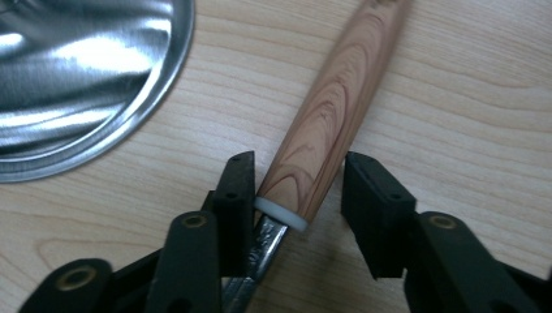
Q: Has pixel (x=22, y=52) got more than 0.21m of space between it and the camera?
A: nope
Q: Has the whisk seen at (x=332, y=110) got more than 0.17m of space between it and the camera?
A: nope
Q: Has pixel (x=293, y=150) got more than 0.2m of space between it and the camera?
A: nope
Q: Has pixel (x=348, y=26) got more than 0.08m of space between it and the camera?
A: yep
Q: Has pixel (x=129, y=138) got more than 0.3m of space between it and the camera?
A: nope
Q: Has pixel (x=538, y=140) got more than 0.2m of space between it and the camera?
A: nope
